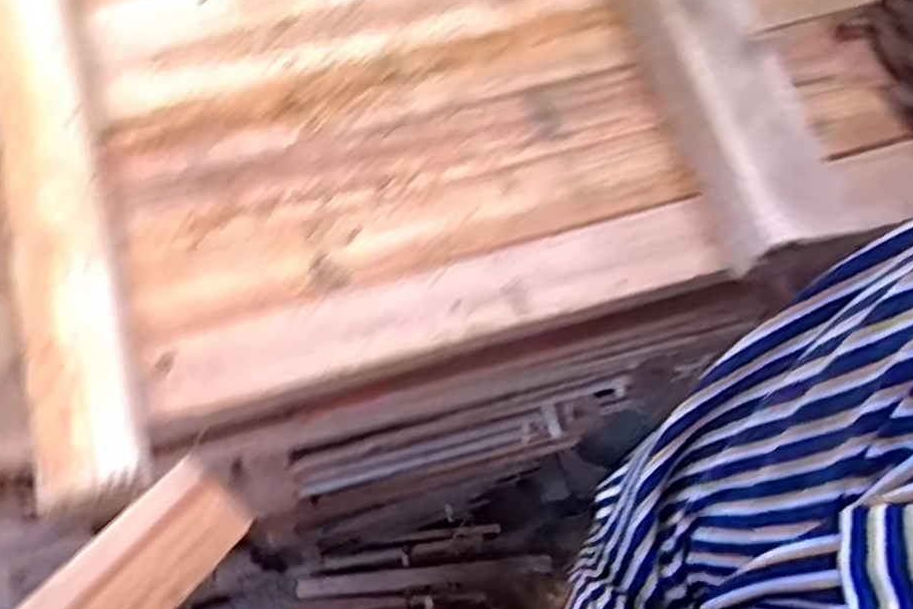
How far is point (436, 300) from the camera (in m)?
0.389
